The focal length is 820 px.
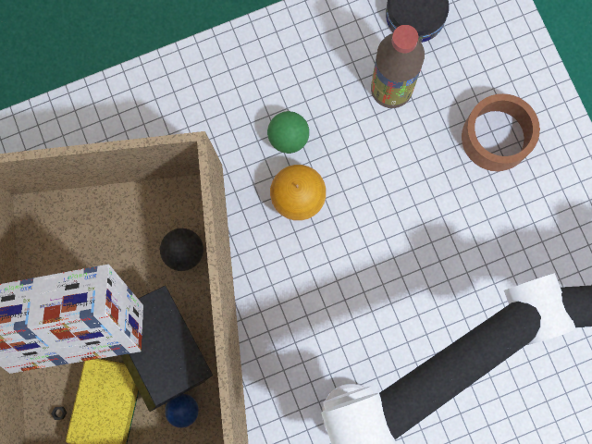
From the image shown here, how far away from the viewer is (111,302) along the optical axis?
88.3 cm

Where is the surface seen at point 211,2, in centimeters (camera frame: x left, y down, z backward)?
(20.8, -53.9, -201.0)

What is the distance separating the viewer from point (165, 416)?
3.509 ft

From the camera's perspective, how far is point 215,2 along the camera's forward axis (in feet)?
6.593

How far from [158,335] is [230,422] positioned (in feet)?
0.503

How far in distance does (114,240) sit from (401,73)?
0.442 m

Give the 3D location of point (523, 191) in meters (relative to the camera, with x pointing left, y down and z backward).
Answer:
(-0.308, -0.041, -1.107)

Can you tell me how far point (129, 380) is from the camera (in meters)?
1.044

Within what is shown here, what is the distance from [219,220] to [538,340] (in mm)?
401

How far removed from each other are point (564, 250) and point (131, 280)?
0.582 meters

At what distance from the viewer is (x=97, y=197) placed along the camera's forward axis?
112.0cm

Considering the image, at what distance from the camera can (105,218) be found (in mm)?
1115

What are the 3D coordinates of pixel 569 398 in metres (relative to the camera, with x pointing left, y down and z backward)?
(-0.356, 0.229, -1.061)

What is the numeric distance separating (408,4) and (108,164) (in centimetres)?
45.9

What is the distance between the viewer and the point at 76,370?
3.552ft

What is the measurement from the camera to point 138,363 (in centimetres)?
97.3

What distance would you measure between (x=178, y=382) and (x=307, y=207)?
27.1cm

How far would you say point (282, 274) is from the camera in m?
1.098
